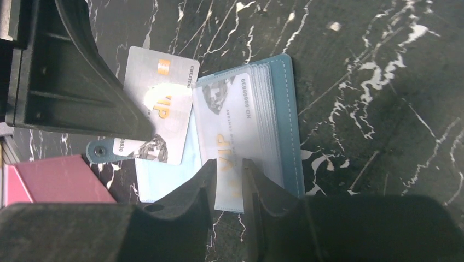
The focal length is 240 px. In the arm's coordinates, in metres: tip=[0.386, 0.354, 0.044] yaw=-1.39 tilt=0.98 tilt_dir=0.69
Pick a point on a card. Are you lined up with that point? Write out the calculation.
Card: at (161, 73)
Spot straight below the gripper: (232, 158)
Error right in the image ≈ -0.057 m
Error up in the image ≈ 0.061 m
Image right, in the arm's axes = (cos(yaw), sin(yaw)) = (cos(-1.39), sin(-1.39)) = (0.180, -0.984)
Image up, in the arm's axes = (-sin(yaw), cos(yaw)) = (0.984, 0.180)
Move = error right × image right + error up × image up = -0.057 × (0.180, -0.984) + 0.061 × (0.984, 0.180) = (0.050, 0.067) m
New position = tip + move = (0.386, 0.354) + (0.050, 0.067) = (0.436, 0.421) m
Length of the move = √(0.050² + 0.067²) = 0.084 m
Lined up (within 0.02 m)? 0.084 ≥ 0.02, so no
